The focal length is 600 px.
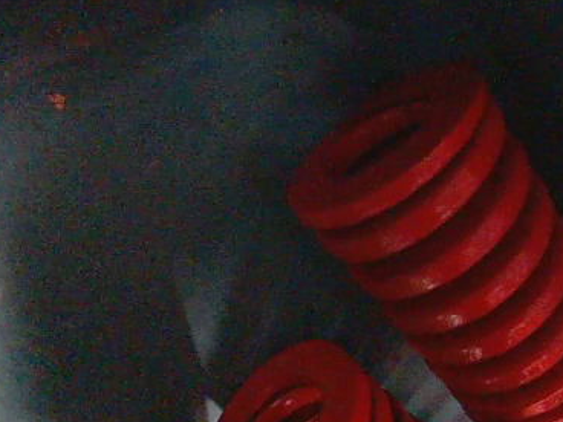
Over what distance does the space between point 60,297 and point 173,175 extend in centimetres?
2.4

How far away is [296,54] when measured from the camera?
0.086 metres

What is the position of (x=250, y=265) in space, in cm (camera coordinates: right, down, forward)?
(-0.5, 0.9, 9.4)

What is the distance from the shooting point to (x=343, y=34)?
0.087 metres

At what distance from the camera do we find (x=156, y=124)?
0.084 meters

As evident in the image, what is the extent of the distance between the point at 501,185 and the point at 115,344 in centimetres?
6.0

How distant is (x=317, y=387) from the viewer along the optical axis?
8.6cm

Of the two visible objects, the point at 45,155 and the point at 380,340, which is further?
the point at 380,340

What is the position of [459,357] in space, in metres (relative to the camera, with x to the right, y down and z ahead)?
(0.024, 0.019, 0.076)

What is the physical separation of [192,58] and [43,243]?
3.3 centimetres

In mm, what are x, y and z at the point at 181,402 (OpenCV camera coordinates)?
(-16, 31, 97)

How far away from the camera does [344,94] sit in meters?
0.090

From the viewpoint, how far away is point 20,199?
0.271ft

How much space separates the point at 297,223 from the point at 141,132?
0.088 ft

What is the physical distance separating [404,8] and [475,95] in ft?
0.066

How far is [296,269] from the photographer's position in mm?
96

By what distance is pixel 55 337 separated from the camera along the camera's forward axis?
8.9 centimetres

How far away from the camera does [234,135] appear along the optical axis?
0.087 metres

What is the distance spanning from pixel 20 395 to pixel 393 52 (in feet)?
0.245

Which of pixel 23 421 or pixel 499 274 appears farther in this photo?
pixel 23 421
